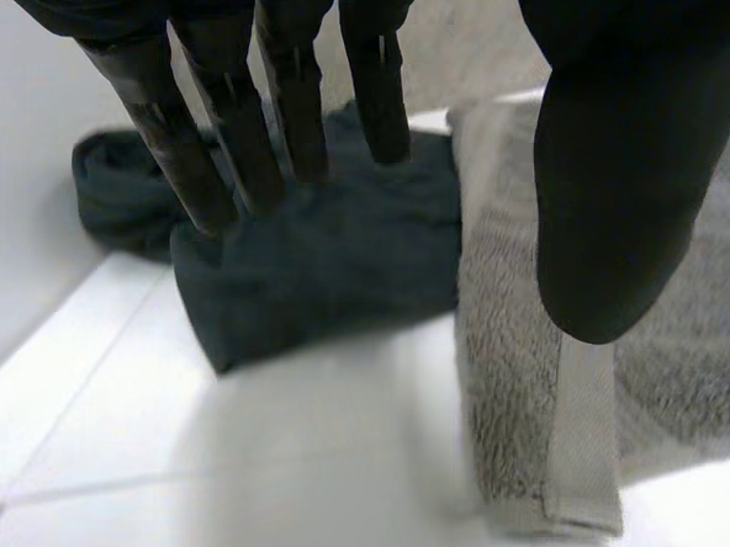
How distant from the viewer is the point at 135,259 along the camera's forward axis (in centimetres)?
38.2

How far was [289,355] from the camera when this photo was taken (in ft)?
0.731

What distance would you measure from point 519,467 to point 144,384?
0.183m

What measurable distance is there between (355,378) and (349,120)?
0.415m

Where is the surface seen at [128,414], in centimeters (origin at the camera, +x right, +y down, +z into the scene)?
(-11.0, 6.6, 22.4)

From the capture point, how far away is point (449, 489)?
0.151 m

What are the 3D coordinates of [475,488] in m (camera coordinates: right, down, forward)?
(0.035, 0.068, 0.149)

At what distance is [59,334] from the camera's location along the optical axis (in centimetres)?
31.1

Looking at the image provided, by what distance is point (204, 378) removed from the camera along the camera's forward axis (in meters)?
0.232

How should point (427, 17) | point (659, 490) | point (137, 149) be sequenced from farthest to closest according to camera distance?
point (427, 17) → point (137, 149) → point (659, 490)

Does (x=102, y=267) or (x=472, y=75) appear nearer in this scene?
(x=102, y=267)

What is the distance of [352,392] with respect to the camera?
0.646ft

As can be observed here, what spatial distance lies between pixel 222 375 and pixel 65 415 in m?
0.081

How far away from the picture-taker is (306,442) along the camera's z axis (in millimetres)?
181

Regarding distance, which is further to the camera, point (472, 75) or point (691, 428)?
point (472, 75)

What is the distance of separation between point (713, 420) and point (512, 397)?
0.063 m

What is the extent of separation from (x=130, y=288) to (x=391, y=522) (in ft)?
0.880

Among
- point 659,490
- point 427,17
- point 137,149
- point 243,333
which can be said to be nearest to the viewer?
point 659,490

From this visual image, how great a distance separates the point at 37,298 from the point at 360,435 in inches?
11.15

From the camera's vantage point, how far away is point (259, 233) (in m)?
0.288

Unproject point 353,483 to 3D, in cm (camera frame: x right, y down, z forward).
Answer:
(-0.4, 7.1, 16.2)

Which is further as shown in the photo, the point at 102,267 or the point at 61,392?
the point at 102,267

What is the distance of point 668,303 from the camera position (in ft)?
0.640
